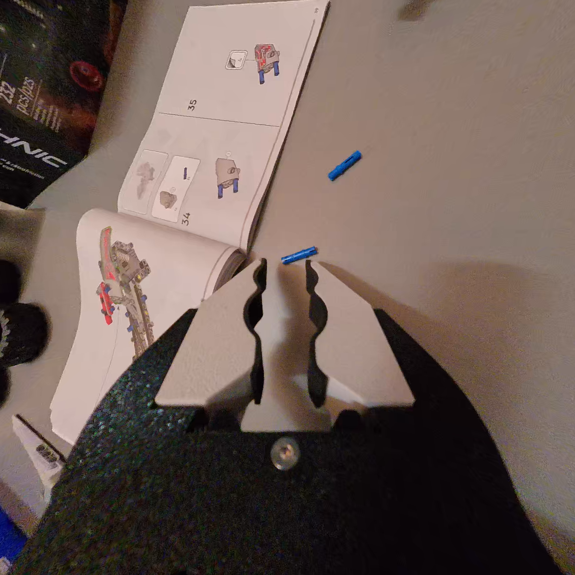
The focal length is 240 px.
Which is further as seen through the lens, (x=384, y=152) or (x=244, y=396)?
(x=384, y=152)

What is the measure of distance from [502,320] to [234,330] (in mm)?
144

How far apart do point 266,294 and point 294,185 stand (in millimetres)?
80

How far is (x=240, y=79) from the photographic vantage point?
19.1 cm

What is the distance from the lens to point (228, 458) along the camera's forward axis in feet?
0.161

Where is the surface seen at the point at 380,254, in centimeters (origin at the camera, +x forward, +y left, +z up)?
(15.2, -5.9, 2.1)

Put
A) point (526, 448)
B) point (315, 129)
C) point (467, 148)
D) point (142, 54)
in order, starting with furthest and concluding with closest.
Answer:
point (142, 54) > point (315, 129) > point (467, 148) > point (526, 448)

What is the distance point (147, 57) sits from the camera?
22.0 cm

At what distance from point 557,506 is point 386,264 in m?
0.144

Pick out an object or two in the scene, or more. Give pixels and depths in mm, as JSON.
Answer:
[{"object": "open white paper instruction booklet", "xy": [230, 102], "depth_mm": 191}, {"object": "smooth grey bench", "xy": [451, 93], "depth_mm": 150}]

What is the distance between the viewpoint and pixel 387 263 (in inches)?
5.91

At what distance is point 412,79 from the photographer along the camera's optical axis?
6.16 inches

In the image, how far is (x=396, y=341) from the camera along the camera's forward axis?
0.082m

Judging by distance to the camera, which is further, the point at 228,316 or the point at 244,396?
the point at 228,316

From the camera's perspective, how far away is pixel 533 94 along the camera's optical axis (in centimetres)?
13.8

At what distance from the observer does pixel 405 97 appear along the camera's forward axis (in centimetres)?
15.7

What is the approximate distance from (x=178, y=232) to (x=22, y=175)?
0.178 metres

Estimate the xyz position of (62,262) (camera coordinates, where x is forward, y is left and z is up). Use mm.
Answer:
(223, 208, 23)
